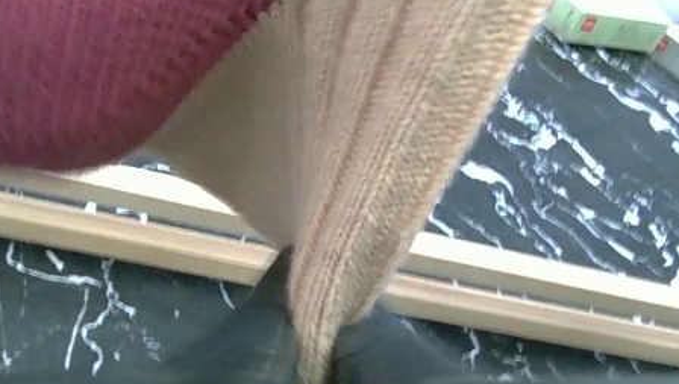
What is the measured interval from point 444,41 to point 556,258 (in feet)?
1.032

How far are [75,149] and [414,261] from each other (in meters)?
0.205

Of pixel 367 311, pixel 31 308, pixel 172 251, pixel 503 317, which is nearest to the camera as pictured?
pixel 367 311

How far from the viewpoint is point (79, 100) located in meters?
0.095

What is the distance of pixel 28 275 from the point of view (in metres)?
0.256

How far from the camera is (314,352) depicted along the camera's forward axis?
94 mm

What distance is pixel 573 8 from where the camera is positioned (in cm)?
59.0

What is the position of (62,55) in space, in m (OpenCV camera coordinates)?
(-0.039, -0.019, 0.091)

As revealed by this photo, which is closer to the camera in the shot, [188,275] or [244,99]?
[244,99]

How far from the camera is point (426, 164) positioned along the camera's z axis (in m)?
0.083

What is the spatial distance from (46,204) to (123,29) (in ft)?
0.638

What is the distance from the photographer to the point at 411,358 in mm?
85

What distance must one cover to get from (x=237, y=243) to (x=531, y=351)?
5.71 inches

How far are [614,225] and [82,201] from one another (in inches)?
12.11

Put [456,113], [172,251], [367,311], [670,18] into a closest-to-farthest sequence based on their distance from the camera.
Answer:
1. [456,113]
2. [367,311]
3. [172,251]
4. [670,18]

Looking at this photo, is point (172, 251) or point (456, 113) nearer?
point (456, 113)

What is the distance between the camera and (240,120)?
10.9cm

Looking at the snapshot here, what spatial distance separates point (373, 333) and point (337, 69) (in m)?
0.038

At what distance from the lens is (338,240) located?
0.090m

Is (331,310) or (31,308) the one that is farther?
(31,308)

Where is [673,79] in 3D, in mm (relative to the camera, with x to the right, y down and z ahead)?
(311, -104, 612)

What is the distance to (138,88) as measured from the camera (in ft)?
0.317

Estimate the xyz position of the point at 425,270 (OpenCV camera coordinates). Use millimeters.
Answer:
(38, 35, 291)
